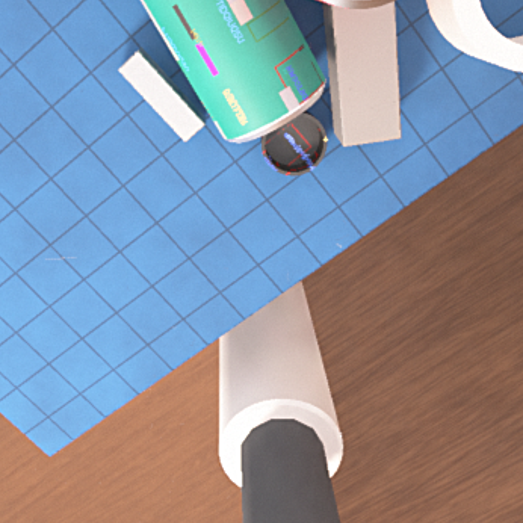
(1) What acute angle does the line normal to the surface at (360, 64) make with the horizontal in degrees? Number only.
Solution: 90
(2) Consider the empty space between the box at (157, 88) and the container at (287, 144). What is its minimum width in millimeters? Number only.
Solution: 35
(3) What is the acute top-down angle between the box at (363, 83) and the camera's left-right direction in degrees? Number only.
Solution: 83
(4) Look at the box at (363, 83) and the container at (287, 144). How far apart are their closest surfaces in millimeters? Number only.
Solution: 7
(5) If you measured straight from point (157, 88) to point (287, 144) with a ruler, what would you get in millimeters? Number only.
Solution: 89
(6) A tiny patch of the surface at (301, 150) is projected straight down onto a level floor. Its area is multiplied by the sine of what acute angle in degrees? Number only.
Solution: 89
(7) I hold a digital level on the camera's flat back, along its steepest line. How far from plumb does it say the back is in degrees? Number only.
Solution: 65
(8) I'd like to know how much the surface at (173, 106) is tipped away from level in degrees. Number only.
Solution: 1
